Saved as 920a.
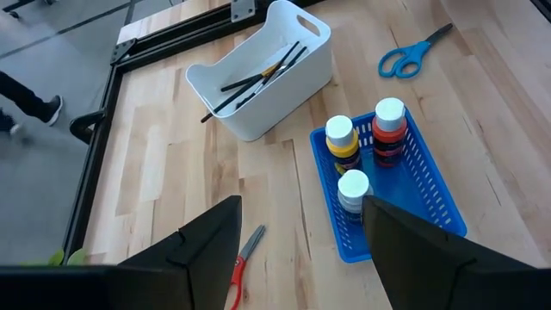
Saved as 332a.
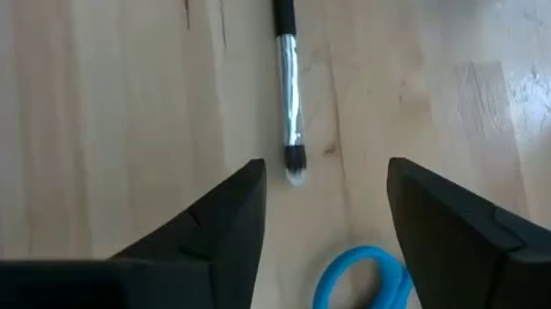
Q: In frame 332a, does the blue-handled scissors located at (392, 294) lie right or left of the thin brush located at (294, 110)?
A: Right.
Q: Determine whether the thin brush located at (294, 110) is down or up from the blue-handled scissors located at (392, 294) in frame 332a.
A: Up.
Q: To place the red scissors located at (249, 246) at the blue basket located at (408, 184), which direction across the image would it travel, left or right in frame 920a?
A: Right.
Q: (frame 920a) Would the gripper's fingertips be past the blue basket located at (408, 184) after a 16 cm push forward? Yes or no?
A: No.
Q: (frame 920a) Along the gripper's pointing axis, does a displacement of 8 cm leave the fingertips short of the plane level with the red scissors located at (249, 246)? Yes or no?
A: Yes.
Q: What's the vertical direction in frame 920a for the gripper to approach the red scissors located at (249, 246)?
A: Down.
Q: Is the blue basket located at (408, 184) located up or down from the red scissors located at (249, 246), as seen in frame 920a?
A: Up.
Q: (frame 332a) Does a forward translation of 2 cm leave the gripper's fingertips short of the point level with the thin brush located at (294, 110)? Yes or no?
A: Yes.
